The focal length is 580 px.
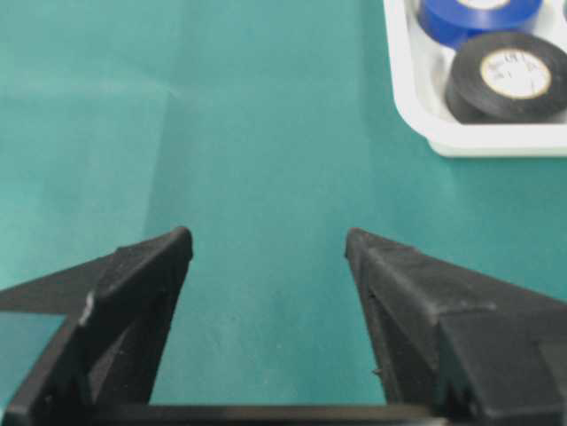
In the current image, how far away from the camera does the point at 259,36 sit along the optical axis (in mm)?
375

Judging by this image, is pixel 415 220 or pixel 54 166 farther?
pixel 54 166

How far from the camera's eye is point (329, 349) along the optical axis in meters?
0.253

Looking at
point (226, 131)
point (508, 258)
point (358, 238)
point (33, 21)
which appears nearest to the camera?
point (358, 238)

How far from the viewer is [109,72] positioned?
1.192 ft

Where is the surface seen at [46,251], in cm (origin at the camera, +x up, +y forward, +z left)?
(-1.5, 28.9, 11.7)

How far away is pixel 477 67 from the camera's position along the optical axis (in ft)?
1.063

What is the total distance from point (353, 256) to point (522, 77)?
0.228 m

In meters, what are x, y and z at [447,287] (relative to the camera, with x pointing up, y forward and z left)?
(-0.011, 0.101, -0.030)

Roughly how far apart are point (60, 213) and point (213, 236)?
84 mm

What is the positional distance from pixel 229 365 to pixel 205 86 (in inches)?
6.99

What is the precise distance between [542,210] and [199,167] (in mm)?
179

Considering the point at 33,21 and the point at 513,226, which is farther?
the point at 33,21

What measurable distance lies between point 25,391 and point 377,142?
26.5 centimetres

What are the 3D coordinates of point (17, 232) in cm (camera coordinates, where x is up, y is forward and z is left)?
(-0.6, 29.6, 13.5)

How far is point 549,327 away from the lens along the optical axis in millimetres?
83

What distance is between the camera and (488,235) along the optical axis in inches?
11.09

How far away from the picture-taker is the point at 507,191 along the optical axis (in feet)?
0.970

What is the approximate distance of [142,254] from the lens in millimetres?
123

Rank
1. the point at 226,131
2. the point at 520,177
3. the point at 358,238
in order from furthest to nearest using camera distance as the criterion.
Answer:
the point at 226,131 → the point at 520,177 → the point at 358,238

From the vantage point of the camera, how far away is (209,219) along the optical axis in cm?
29.5

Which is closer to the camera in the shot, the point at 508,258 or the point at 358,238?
the point at 358,238
